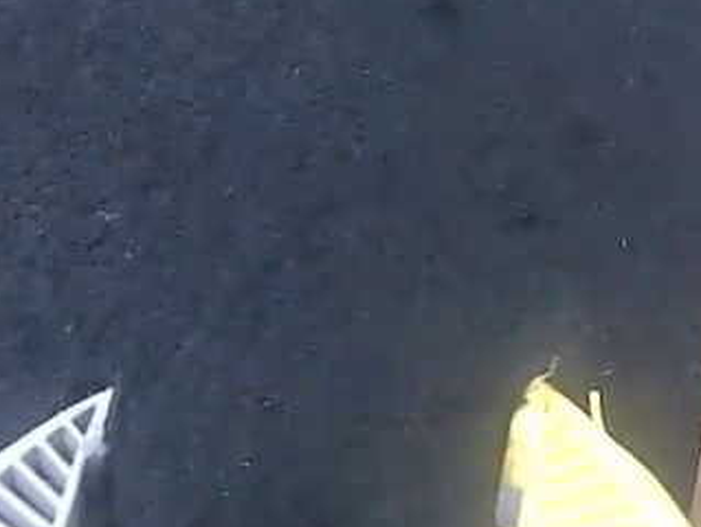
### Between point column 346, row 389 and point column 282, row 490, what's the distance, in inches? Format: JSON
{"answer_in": 1.0}

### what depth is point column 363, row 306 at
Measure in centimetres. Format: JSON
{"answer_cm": 21.7}

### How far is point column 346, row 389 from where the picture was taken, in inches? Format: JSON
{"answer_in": 8.1}

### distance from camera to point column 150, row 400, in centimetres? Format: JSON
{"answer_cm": 19.5}

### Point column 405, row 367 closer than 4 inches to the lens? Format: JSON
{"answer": false}

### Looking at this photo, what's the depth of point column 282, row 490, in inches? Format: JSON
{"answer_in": 7.6}

